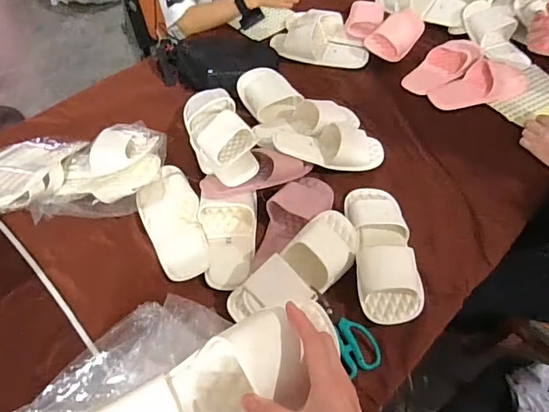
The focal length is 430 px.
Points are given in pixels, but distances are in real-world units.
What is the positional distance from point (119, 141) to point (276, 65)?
460mm

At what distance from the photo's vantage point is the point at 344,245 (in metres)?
0.74

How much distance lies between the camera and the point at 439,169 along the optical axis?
0.87 metres

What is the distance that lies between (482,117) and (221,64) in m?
0.60

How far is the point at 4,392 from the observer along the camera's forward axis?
66.9 cm

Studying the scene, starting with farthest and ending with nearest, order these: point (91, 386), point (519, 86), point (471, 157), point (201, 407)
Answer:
1. point (519, 86)
2. point (471, 157)
3. point (91, 386)
4. point (201, 407)

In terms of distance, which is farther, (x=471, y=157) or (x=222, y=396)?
(x=471, y=157)

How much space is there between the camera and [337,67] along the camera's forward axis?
1099 millimetres

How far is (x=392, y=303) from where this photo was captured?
68.9cm

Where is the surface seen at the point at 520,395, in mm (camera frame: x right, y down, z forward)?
(492, 383, 879)

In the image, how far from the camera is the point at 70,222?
831mm

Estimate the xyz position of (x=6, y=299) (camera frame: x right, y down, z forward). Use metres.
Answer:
(-0.481, 0.169, 0.744)

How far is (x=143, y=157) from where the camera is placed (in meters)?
0.82

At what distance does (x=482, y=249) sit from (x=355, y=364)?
0.31 meters

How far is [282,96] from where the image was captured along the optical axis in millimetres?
994

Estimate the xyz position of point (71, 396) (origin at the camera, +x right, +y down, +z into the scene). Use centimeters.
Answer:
(-30.3, 28.4, 61.4)

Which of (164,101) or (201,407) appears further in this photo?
(164,101)

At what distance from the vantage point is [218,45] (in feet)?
3.48

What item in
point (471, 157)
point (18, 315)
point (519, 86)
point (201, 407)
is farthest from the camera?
point (519, 86)

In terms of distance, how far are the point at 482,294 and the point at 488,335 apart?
0.393ft

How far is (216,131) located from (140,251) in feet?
0.88

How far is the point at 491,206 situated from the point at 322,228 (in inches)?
12.07

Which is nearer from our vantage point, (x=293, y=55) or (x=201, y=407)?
(x=201, y=407)
